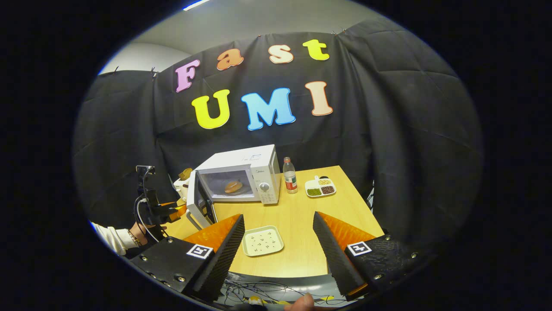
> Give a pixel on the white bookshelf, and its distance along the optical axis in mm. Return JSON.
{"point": null, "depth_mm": null}
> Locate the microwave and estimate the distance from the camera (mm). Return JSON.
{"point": [252, 170], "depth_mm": 577}
